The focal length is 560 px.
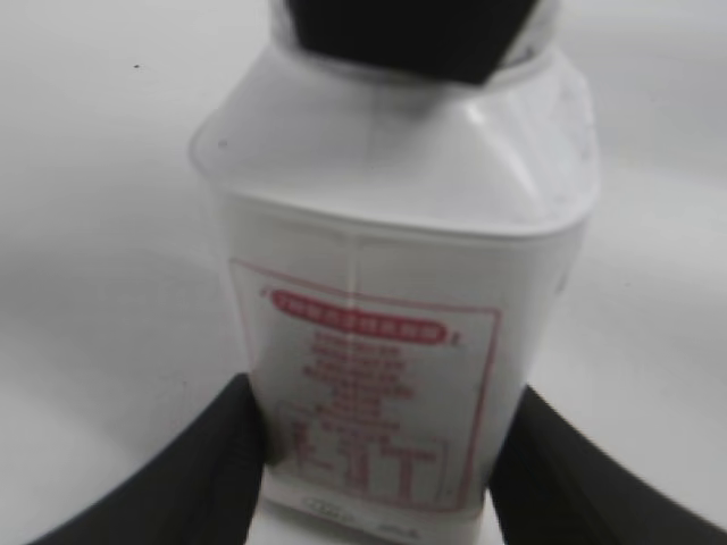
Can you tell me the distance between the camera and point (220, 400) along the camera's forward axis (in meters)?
0.104

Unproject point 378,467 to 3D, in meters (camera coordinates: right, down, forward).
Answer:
(0.003, 0.038, 0.099)

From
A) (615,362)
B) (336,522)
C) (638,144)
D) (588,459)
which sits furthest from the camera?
(638,144)

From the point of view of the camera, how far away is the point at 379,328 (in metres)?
0.081

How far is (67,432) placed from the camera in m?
0.139

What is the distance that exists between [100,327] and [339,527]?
0.090 meters

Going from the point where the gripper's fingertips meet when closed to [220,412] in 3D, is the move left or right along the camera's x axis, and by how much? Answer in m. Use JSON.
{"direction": "left", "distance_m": 0.028}

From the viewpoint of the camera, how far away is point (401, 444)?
0.094 metres

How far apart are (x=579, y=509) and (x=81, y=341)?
0.138 m

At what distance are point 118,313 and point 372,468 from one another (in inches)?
4.02

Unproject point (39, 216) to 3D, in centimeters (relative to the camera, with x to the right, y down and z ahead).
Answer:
(-11.3, -1.3, 19.7)

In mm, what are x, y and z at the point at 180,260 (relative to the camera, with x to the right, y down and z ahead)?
(-60, 2, 185)

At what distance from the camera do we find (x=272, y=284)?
8.4 centimetres

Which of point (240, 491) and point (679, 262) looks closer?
point (240, 491)

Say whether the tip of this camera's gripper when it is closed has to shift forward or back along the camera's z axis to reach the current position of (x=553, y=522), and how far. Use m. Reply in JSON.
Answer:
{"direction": "back", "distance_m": 0.036}

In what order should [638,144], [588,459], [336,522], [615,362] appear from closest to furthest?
[588,459], [336,522], [615,362], [638,144]

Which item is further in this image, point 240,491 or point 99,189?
point 99,189

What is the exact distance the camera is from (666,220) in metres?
0.214

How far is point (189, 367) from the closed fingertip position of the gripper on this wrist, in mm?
62

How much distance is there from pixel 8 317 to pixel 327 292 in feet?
0.424

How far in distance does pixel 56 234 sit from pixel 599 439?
17.9cm

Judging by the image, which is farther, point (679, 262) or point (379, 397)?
point (679, 262)

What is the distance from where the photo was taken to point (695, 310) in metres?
0.181

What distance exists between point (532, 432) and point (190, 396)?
0.303 feet

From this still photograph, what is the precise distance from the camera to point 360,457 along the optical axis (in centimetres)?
9.9

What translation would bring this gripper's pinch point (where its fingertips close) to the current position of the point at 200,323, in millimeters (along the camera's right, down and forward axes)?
(-51, -15, 46)

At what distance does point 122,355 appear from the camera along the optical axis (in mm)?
156
